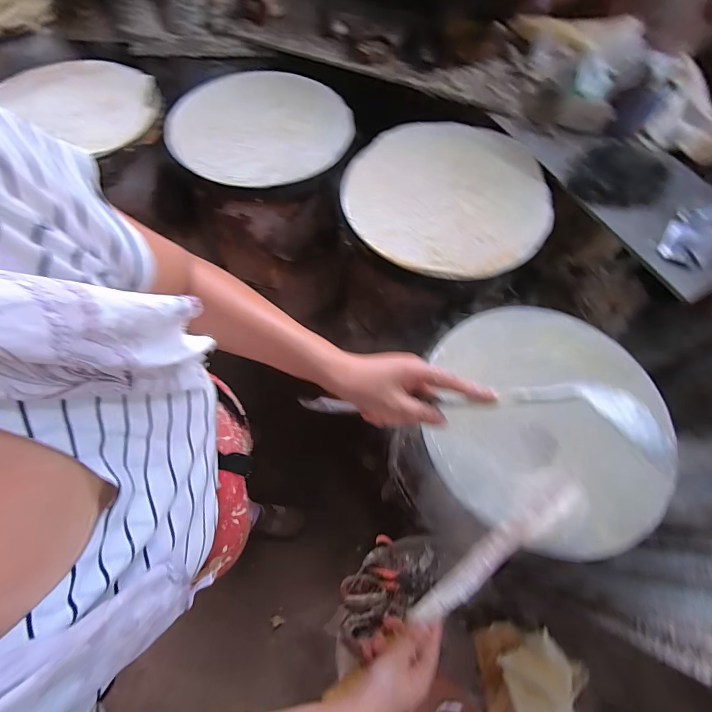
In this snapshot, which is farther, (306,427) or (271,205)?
(306,427)

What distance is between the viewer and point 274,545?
1207mm

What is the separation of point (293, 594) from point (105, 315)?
1.204m

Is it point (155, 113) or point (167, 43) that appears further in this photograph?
point (167, 43)

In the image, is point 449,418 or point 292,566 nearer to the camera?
point 449,418

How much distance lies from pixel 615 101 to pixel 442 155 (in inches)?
13.20

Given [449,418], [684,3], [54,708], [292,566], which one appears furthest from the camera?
[292,566]

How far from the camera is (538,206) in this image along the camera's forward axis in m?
0.642

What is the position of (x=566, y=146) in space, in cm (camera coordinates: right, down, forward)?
(41.8, -41.4, 72.7)

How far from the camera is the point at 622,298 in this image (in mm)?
800

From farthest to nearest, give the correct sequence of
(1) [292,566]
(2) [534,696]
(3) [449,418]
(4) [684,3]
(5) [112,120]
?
(1) [292,566] → (4) [684,3] → (5) [112,120] → (2) [534,696] → (3) [449,418]

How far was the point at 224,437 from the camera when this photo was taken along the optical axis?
50.3 cm

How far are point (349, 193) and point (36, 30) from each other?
87.8 centimetres

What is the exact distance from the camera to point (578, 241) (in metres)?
0.833

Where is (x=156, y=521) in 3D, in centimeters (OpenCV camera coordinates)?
(-14.3, 11.9, 25.4)

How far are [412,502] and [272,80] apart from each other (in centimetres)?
97.5

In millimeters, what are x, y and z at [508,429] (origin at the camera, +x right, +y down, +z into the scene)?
(224, 109, 524)

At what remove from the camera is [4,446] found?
6.44 inches

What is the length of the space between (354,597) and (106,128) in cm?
107.4

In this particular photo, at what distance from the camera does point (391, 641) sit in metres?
0.419

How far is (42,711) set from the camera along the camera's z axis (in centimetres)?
15.6

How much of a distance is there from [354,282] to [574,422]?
1.507 ft

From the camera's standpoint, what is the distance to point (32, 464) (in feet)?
0.578
